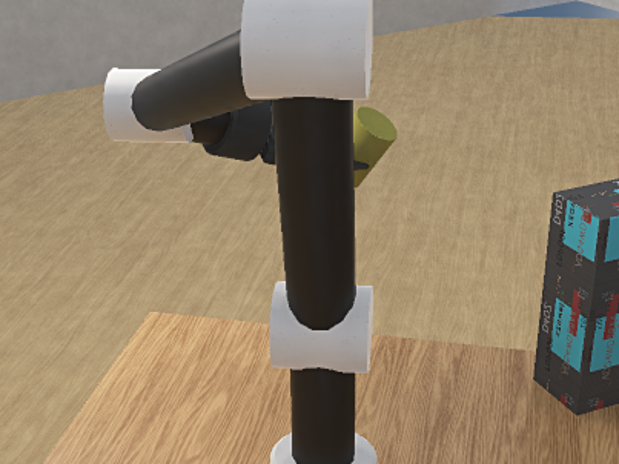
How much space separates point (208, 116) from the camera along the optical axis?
0.804 meters

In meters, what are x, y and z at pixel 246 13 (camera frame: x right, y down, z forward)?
(-0.037, -0.127, 0.608)

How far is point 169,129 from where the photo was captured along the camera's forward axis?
93.0 cm

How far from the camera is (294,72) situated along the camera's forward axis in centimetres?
61.1

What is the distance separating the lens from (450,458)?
894 mm

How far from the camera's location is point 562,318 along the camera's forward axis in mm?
942

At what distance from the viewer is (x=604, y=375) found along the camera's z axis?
3.094 feet

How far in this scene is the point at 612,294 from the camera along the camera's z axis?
2.972 feet

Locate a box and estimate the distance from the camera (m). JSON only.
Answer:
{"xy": [599, 291], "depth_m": 0.898}

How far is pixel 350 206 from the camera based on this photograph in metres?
0.702
